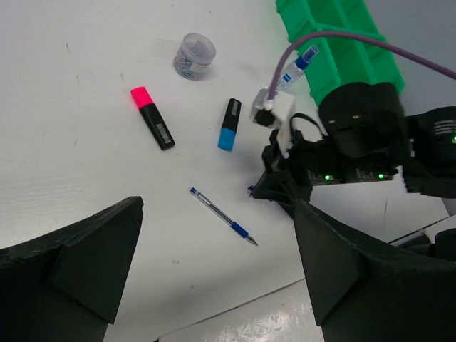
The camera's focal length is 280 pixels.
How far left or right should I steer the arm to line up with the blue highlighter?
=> Right: 0.2 cm
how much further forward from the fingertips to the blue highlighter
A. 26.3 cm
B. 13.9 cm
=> A
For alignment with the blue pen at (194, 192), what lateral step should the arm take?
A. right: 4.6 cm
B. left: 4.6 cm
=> B
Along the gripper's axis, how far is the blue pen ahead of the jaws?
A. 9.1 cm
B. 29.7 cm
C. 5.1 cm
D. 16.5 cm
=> D
